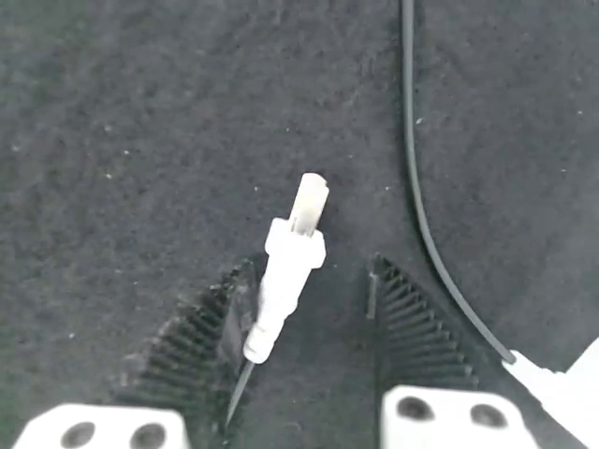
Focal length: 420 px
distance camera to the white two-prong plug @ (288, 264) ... 114 millimeters.
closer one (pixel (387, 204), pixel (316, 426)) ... Pixel (387, 204).
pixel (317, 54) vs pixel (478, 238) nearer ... Pixel (317, 54).
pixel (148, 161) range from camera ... 108 millimeters.
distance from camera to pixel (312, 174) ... 118 millimeters.
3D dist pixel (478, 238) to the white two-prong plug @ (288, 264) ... 67 millimeters.
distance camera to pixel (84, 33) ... 96 millimeters.
